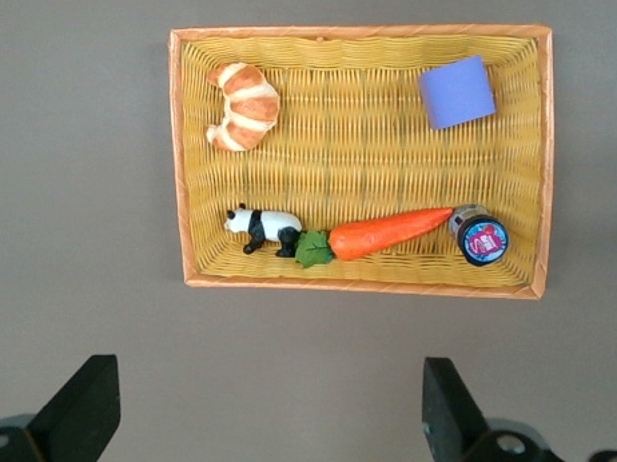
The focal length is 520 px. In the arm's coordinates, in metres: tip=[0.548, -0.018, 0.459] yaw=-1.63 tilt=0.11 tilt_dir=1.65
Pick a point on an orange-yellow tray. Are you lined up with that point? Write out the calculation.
Orange-yellow tray: pixel (361, 38)
Where the gripper would land: (337, 205)
Error right in the image ≈ 0.029 m
Error up in the image ≈ 0.182 m
Image right, in the arm's axes = (cos(yaw), sin(yaw)) = (cos(-1.63), sin(-1.63)) = (-0.059, -0.998)
Image up, in the arm's axes = (-sin(yaw), cos(yaw)) = (0.998, -0.059)
Move = error right · image right + error up · image up = 0.029 · (-0.059, -0.998) + 0.182 · (0.998, -0.059) = (0.180, -0.040) m
New position = tip + move = (0.548, -0.018) + (0.180, -0.040) = (0.728, -0.058) m
Length of the move = √(0.180² + (-0.040)²) = 0.184 m
Lined up (within 0.02 m)? 0.184 ≥ 0.02, so no
